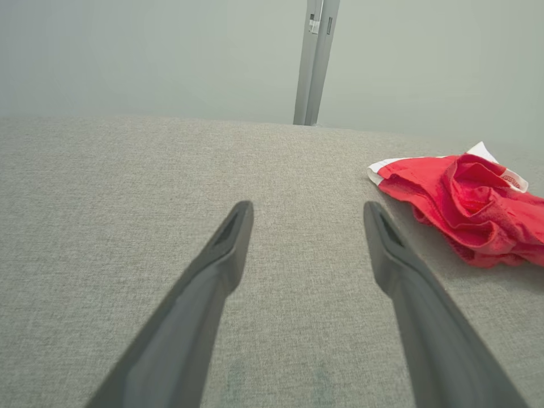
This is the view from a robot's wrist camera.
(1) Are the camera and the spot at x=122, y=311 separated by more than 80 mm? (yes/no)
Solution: Yes
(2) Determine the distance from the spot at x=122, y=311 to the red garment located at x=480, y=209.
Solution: A string stretched from the spot at x=122, y=311 to the red garment located at x=480, y=209 would measure 270 mm.
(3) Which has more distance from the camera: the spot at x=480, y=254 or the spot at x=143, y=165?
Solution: Of the spot at x=143, y=165 and the spot at x=480, y=254, the one sitting further away is the spot at x=143, y=165.
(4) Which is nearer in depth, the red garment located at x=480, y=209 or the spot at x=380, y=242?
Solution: Comparing the red garment located at x=480, y=209 and the spot at x=380, y=242, the smaller distance from the camera belongs to the spot at x=380, y=242.
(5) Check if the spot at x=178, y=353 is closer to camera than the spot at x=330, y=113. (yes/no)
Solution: Yes
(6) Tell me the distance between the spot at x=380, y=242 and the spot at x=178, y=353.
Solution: Taking depth into account, the spot at x=380, y=242 and the spot at x=178, y=353 are 60 mm apart.
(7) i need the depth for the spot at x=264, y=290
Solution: Along the camera's viewing axis, the spot at x=264, y=290 is 193 mm out.
